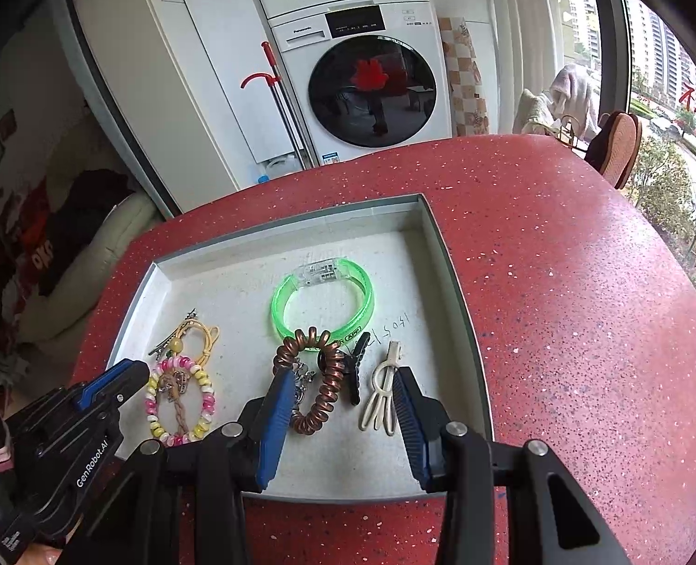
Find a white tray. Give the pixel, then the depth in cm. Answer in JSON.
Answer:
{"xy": [239, 285], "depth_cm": 25.1}

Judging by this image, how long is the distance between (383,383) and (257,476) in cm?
11.0

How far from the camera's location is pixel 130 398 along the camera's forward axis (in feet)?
0.636

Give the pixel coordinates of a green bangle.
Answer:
(322, 303)

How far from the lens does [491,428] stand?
0.102 m

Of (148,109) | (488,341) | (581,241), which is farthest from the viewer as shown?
(148,109)

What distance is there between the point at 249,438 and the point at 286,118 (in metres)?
0.983

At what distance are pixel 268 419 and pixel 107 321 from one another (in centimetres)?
37.6

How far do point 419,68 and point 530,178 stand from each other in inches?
36.16

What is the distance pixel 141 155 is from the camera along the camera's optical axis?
29.00 inches

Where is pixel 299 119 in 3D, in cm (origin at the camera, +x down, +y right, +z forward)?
(-62.6, -18.1, 95.3)

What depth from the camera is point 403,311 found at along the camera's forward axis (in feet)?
0.630

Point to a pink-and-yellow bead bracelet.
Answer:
(206, 396)

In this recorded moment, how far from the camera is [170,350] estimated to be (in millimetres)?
204

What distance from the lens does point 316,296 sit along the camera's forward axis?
8.64 inches

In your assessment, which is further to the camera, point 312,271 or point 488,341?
point 312,271

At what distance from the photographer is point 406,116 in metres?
1.012

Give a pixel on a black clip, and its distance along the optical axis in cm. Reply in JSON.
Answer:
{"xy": [352, 368], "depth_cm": 15.9}

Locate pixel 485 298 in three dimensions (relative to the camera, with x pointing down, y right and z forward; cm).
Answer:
(1.0, 9.8, 18.8)

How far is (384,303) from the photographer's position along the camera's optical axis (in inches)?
7.90

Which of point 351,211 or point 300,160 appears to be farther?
point 300,160

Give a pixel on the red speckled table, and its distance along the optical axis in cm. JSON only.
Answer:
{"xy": [559, 289], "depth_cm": 17.5}

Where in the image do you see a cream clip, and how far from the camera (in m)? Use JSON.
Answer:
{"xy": [382, 396], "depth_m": 0.154}
